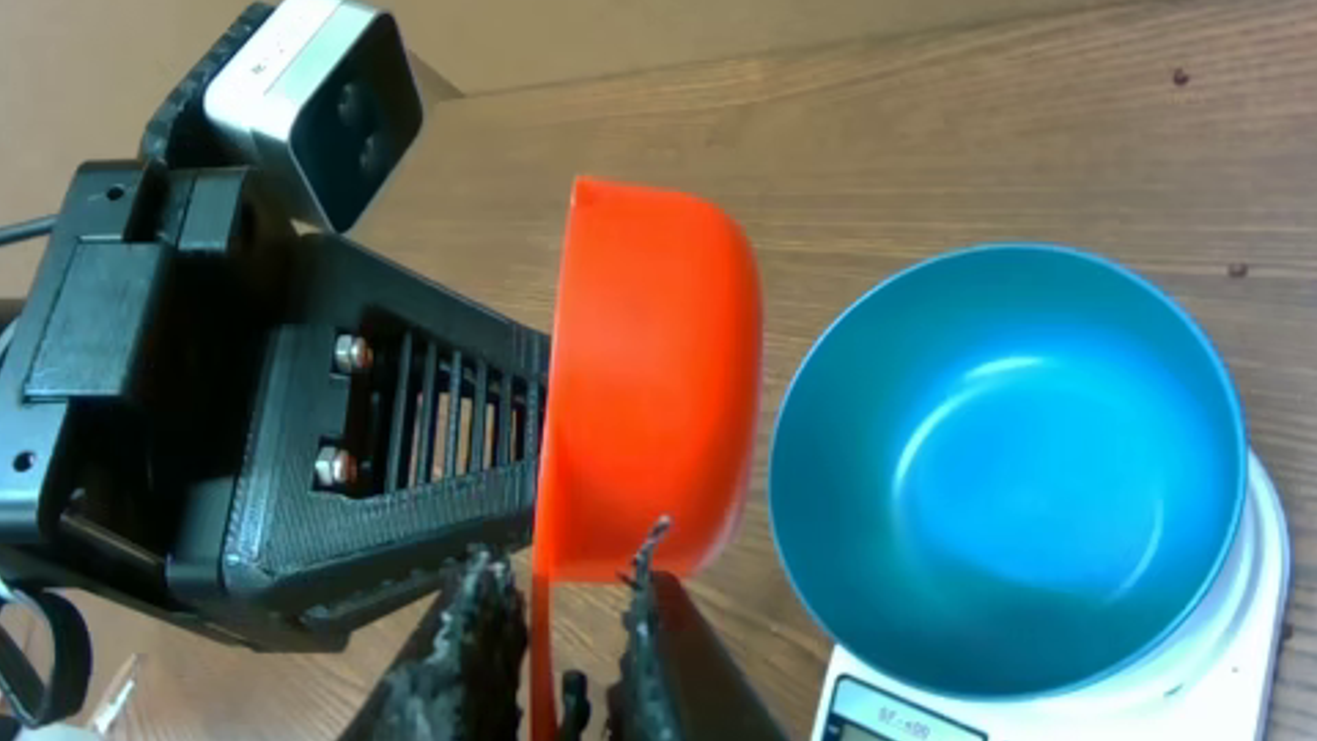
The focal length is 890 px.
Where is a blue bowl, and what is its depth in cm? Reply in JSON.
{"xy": [1011, 443], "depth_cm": 37.0}
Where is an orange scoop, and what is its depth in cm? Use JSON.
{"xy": [651, 415], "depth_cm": 11.8}
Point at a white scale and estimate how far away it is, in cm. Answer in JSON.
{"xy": [1161, 725], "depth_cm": 30.6}
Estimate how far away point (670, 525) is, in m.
0.12
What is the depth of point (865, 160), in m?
0.55
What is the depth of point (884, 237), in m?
0.51
